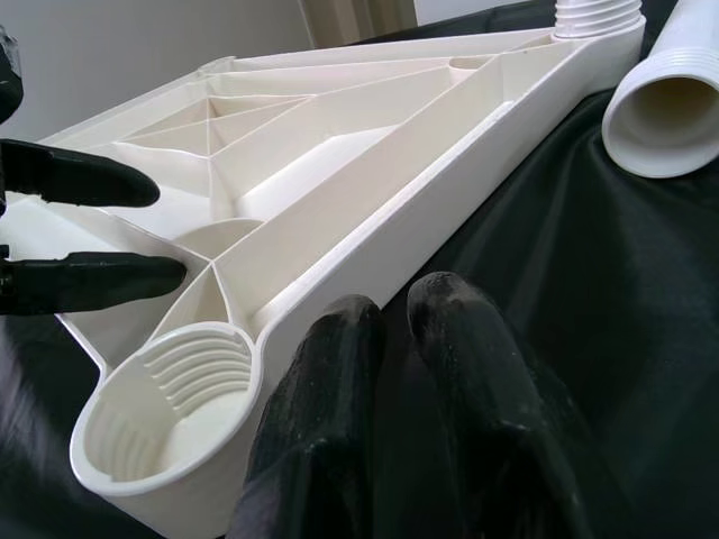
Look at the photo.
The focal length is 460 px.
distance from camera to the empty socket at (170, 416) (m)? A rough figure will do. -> 0.13 m
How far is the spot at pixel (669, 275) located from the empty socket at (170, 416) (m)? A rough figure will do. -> 0.17 m
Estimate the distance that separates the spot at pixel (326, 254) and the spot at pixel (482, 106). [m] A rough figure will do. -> 0.14 m
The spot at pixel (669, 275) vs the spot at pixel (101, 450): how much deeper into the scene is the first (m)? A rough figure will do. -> 0.05 m
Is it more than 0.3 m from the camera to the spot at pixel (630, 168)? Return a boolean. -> false
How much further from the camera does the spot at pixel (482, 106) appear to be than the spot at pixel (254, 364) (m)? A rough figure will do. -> 0.15 m
